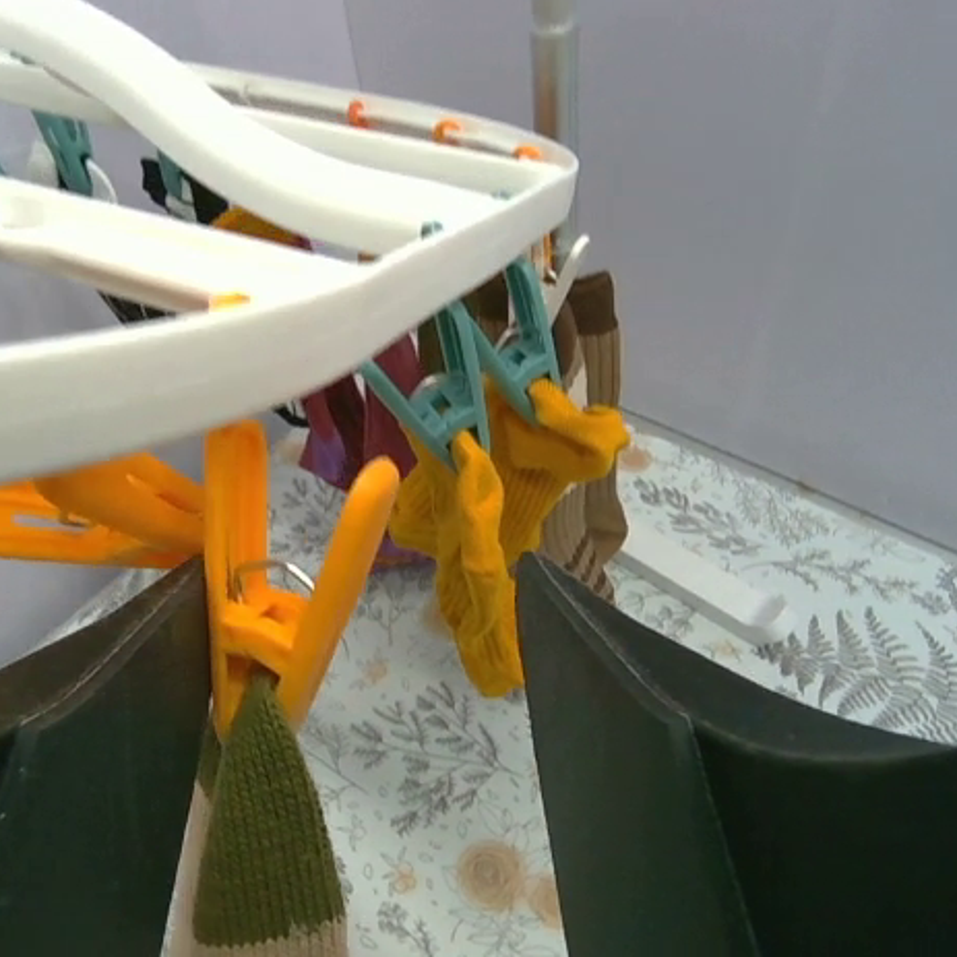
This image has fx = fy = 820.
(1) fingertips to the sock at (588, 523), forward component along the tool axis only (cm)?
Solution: 20 cm
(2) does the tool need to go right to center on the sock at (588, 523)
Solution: Yep
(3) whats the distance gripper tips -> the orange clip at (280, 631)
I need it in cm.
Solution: 2 cm
